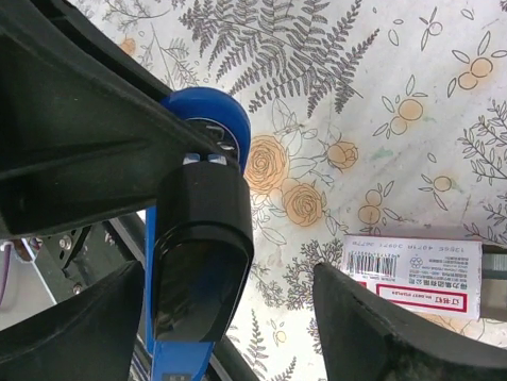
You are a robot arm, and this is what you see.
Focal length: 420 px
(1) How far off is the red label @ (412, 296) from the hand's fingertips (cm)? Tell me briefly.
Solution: Distance from the fingertips to the red label @ (412, 296): 11.5 cm.
